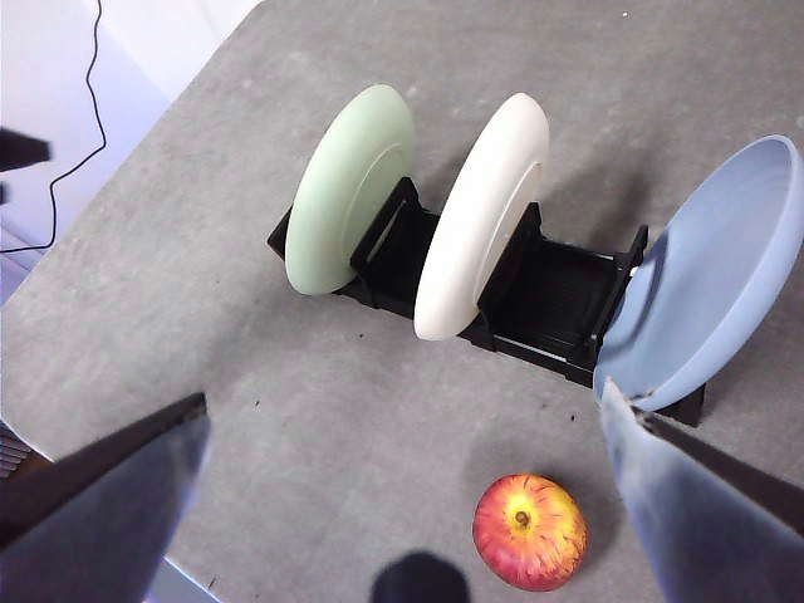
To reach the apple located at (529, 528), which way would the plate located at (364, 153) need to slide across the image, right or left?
right
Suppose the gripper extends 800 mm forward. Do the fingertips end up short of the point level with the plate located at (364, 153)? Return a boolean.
False
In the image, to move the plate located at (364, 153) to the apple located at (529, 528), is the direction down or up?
down
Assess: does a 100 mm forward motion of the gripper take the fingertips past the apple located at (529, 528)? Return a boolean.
False
